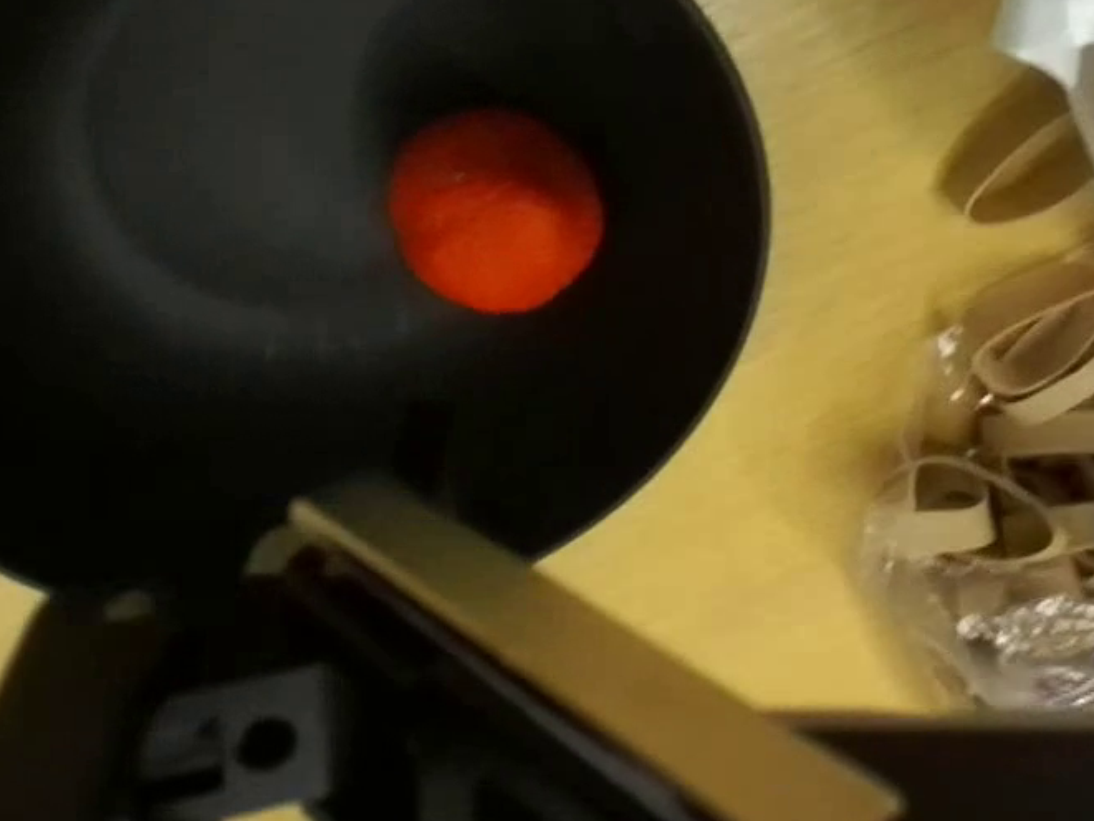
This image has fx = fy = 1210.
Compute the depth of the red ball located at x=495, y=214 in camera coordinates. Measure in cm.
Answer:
23.9 cm.
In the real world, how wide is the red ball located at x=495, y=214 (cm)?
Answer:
4.3 cm.
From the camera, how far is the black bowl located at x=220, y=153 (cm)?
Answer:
26.3 cm.
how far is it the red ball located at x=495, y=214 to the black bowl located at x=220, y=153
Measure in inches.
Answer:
2.6 in.
